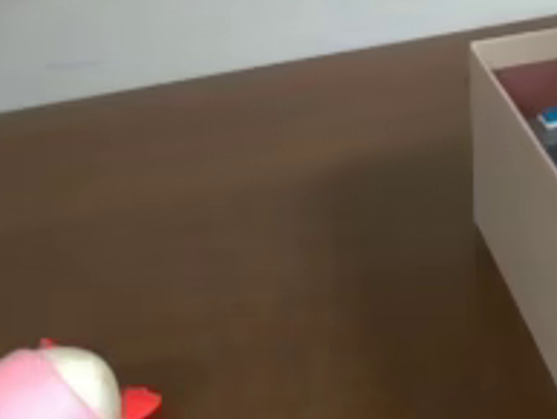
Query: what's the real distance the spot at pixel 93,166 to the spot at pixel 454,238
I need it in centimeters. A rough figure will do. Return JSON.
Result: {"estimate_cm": 22}
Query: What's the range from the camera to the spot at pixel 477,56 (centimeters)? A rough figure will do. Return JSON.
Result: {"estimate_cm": 38}
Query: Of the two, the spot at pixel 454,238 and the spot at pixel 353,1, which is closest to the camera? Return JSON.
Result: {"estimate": "spot at pixel 454,238"}
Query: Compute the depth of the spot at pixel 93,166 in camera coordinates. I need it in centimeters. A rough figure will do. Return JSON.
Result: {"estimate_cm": 55}
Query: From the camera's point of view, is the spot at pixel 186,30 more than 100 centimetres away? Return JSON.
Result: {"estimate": false}
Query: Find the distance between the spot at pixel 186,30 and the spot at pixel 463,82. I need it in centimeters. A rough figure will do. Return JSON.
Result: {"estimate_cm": 18}
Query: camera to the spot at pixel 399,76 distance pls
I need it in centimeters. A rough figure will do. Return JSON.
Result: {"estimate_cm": 59}
